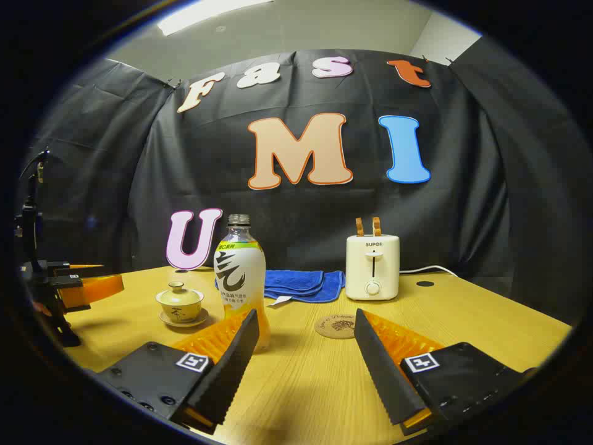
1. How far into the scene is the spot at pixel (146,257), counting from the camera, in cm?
Around 83 cm.
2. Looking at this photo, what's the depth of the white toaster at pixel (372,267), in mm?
409 mm, roughly.
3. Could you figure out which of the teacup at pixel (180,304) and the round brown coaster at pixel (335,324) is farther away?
It's the round brown coaster.
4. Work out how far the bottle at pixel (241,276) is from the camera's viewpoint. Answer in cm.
Maybe 22 cm.
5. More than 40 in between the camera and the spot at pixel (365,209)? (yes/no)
No
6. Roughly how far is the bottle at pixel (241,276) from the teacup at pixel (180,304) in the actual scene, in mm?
Just about 143 mm.
